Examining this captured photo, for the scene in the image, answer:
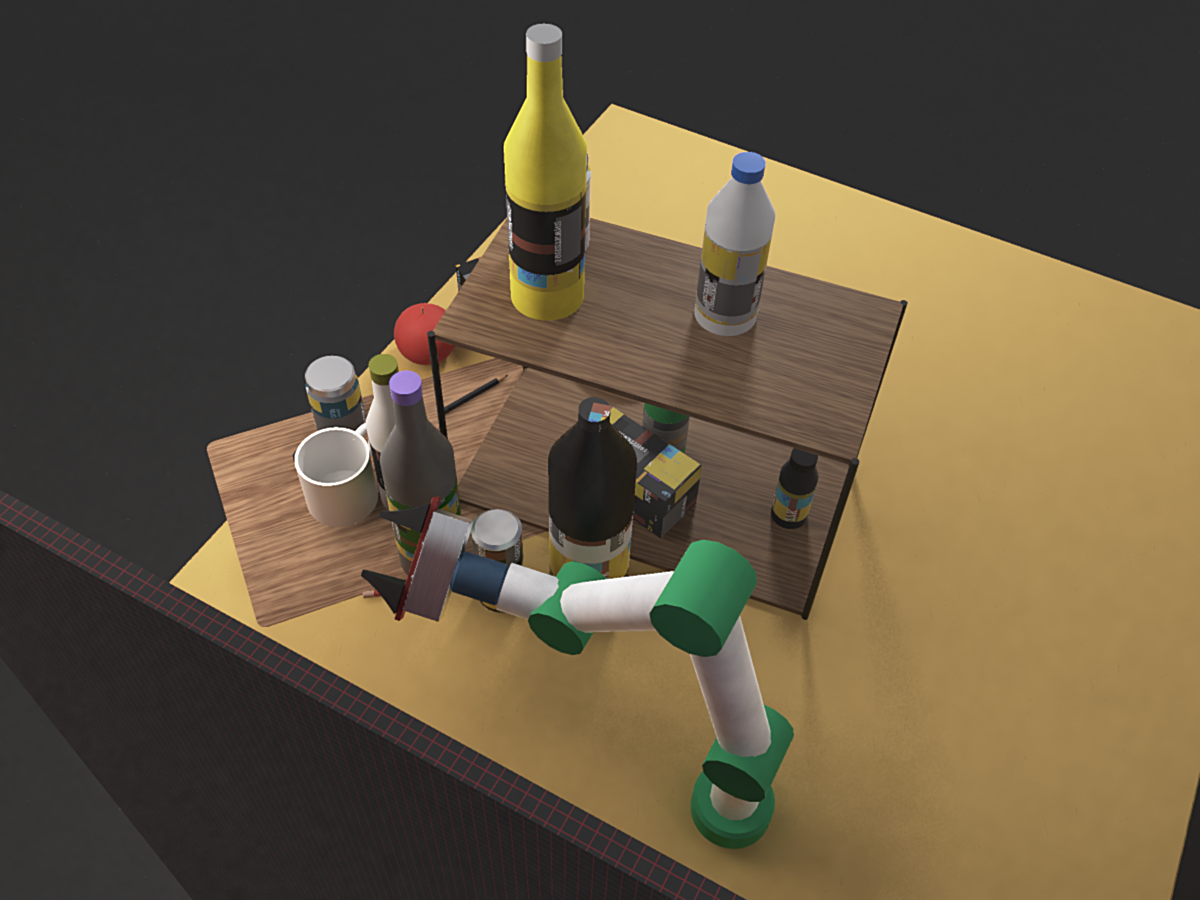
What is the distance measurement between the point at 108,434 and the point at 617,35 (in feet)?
5.91

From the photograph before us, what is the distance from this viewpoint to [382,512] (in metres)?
1.13

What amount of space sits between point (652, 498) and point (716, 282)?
0.954ft

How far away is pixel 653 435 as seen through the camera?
4.440 feet

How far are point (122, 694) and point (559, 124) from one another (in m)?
0.61

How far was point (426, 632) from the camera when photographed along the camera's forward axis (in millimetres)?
1277

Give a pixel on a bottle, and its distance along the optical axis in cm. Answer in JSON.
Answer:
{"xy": [795, 490], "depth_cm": 130.7}

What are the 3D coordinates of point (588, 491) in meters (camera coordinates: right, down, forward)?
(-0.011, 0.040, 1.108)

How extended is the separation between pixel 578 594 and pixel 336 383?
47.0 centimetres

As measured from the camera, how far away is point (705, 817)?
1120 millimetres

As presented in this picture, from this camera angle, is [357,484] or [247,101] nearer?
[357,484]

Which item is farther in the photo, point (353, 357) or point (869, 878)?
point (353, 357)

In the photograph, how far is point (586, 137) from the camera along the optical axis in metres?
1.83

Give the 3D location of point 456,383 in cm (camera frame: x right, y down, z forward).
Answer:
(-18.7, -8.6, 150.5)

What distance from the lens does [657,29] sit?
328.5cm

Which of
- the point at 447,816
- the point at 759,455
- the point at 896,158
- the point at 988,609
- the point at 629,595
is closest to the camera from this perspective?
the point at 447,816

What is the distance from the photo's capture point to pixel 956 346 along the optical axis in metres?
1.57

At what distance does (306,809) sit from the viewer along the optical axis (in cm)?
93.0
